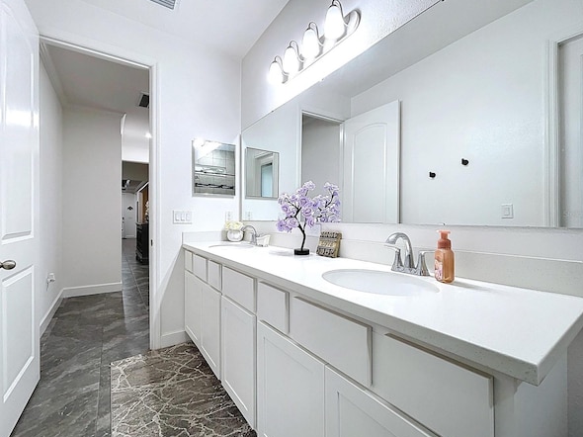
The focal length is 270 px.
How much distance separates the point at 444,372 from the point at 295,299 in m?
0.49

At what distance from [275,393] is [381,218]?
86cm

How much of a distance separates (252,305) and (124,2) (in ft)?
7.31

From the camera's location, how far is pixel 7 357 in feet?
4.12

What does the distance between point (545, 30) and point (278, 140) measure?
1.50 m

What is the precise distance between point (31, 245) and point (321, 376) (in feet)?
5.69

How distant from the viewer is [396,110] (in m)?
1.25

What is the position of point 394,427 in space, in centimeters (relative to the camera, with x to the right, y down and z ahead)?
(23, 47, 63)

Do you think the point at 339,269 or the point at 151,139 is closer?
the point at 339,269

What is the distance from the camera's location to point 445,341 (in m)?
0.52

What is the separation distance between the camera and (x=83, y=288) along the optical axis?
3490 millimetres

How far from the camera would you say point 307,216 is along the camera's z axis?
5.20 ft

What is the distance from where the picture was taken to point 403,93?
4.01 feet

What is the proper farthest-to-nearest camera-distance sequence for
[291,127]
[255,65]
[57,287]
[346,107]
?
[57,287]
[255,65]
[291,127]
[346,107]

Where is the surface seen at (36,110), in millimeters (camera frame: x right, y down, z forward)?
(-1549, -657, 1612)

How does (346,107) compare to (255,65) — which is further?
(255,65)

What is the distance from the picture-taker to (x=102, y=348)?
7.00 ft

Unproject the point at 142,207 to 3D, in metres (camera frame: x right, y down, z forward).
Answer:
(-5.70, -0.44, 10.36)

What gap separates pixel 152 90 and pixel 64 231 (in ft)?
8.17

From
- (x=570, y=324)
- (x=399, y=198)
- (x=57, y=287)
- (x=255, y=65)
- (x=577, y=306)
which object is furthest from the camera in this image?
(x=57, y=287)

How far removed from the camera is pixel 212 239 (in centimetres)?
238

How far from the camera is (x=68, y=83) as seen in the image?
114 inches

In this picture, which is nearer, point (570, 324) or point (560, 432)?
point (570, 324)
